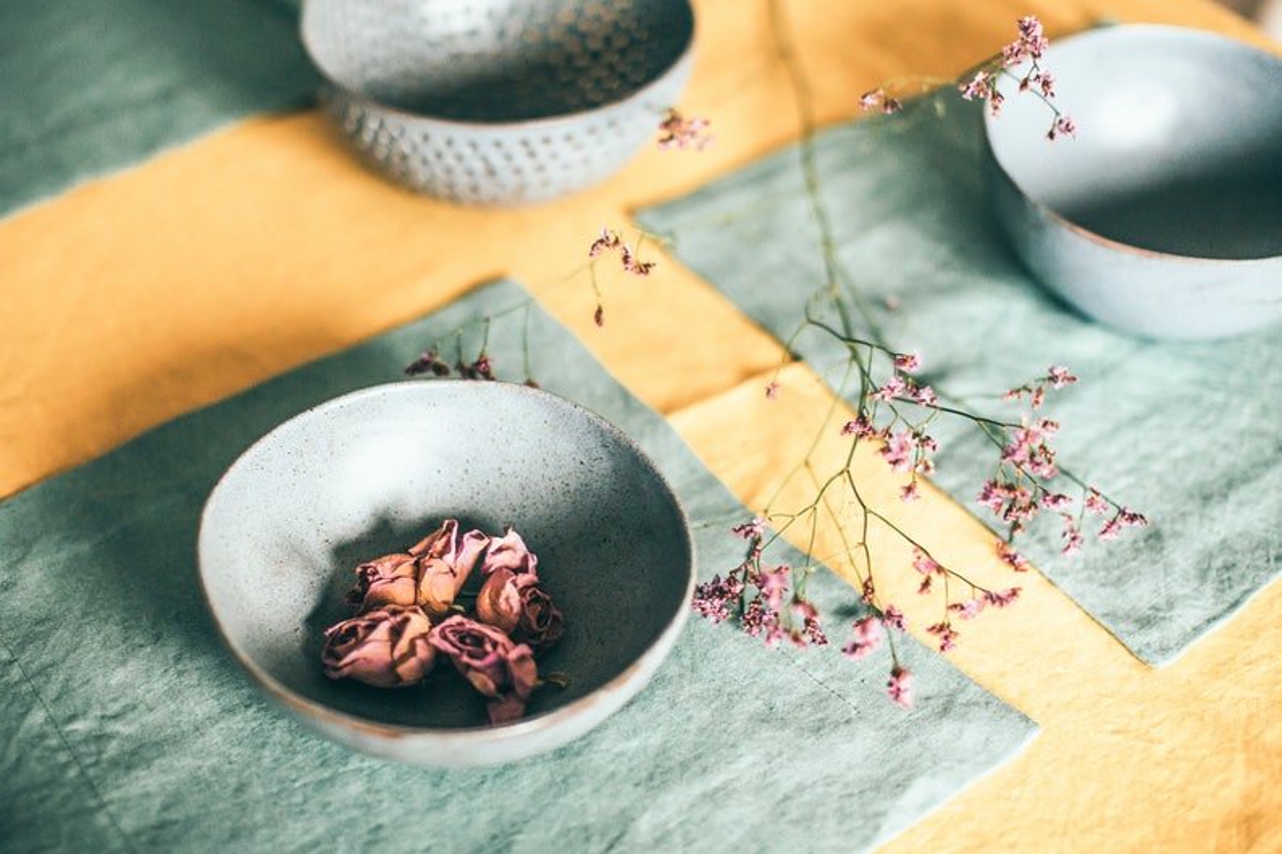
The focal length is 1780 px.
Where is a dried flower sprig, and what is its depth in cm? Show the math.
Position in the image: (906, 443)
Endpoints: (887, 690), (1027, 16)
Size in the image = √((1027 - 887)² + (690 - 16)²) = 688 px
True size ≈ 22.9 cm
Distance from the camera = focal length × true size / size in the image = 1780 × 22.9 / 688 = 59.2 cm
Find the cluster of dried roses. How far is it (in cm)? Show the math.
Position in the image: (441, 623)
Endpoints: (325, 633), (561, 614)
Size in the image = √((561 - 325)² + (633 - 614)²) = 237 px
True size ≈ 7.3 cm
Distance from the camera = focal length × true size / size in the image = 1780 × 7.3 / 237 = 54.8 cm
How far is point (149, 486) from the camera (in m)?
0.62
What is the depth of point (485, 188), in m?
0.69
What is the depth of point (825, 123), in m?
0.79
